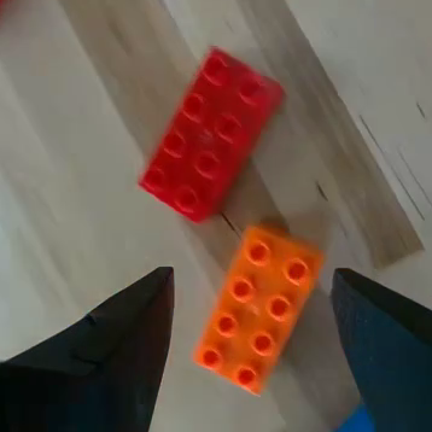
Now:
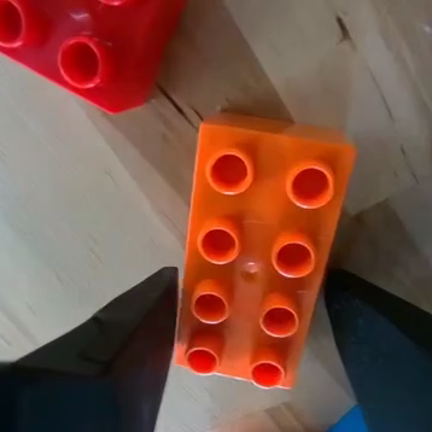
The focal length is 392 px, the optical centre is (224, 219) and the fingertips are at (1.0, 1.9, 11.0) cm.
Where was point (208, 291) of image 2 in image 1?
[228, 315]
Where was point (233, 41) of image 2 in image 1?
[263, 193]
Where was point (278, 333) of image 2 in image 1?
[260, 352]
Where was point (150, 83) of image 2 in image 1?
[217, 211]
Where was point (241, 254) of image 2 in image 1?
[251, 299]
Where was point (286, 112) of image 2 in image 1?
[288, 230]
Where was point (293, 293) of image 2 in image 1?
[274, 329]
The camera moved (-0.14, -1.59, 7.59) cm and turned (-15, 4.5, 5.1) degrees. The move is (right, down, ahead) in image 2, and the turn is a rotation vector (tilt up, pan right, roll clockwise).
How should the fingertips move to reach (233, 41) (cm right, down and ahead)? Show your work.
In image 1: (263, 193)
Lens distortion: small
With the camera's turn undone = (263, 193) rotated by (15, -4.5, -5.1) degrees = (226, 84)
Disparity in y = 84 − 41 = 43 px
Pixels from centre = 84 − 219 = -135 px
Depth = (focal length × move down − pixels from centre × move ahead) ÷ disparity = (392 × (-1.59) − (-135) × 7.59) ÷ 43 = (-623.28 − (-1024.65)) ÷ 43 = 401.37 ÷ 43 = 9.3 cm
Right of the camera = (x − centre x) × depth ÷ focal length = (233 − 224) × 9.3 ÷ 392 = 0.2 cm
Down from the camera = (y − centre y) × depth ÷ focal length = (41 − 219) × 9.3 ÷ 392 = -4.2 cm
From the fingertips = (right, down, depth) − fingertips = (0.2, -4.2, 9.3) − (1.0, 1.9, 11.0) = (-0.8, -6.1, -1.7) cm
Would closing now pinch that exact spot? no
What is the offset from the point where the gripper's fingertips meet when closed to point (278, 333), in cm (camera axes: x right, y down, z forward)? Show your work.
In image 1: (260, 352)
Lens distortion: small
With the camera's turn undone = (260, 352) rotated by (15, -4.5, -5.1) degrees = (235, 242)
Disparity in y = 242 − 333 = -91 px
Pixels from centre = 242 − 219 = 23 px
Depth = (focal length × move down − pixels from centre × move ahead) ÷ disparity = (392 × (-1.59) − 23 × 7.59) ÷ (-91) = (-623.28 − 174.57) ÷ (-91) = -797.85 ÷ (-91) = 8.8 cm
Right of the camera = (x − centre x) × depth ÷ focal length = (278 − 224) × 8.8 ÷ 392 = 1.2 cm
Down from the camera = (y − centre y) × depth ÷ focal length = (333 − 219) × 8.8 ÷ 392 = 2.6 cm
From the fingertips = (right, down, depth) − fingertips = (1.2, 2.6, 8.8) − (1.0, 1.9, 11.0) = (0.2, 0.7, -2.2) cm
Would closing now pinch that exact spot? yes
